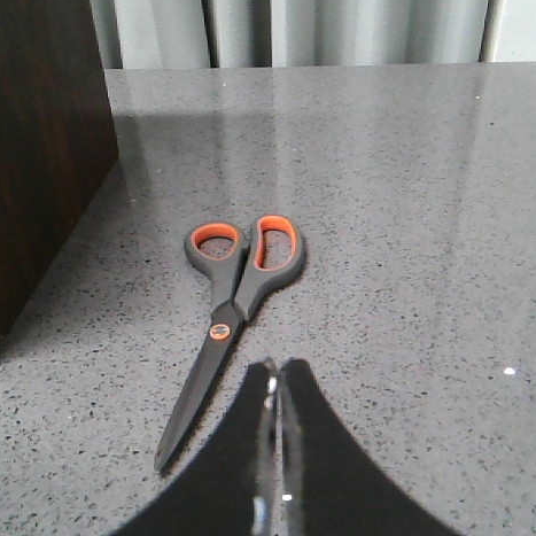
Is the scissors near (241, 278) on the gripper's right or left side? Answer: left
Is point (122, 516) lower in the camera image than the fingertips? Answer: yes
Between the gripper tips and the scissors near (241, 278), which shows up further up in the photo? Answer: the scissors near (241, 278)
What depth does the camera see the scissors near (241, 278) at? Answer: 0.339 m
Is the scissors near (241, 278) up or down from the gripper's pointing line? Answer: down
